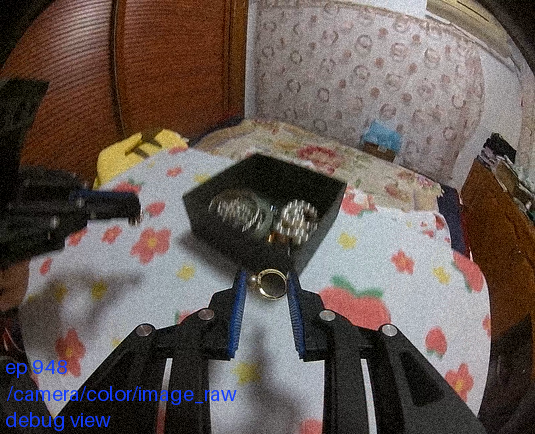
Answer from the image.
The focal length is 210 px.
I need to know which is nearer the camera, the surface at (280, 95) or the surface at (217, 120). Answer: The surface at (217, 120) is closer.
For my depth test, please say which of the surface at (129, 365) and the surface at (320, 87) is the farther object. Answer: My answer is the surface at (320, 87).
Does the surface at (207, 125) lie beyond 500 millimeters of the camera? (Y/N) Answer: Y.
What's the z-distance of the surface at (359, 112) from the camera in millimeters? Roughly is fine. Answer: The depth is 1570 millimeters.
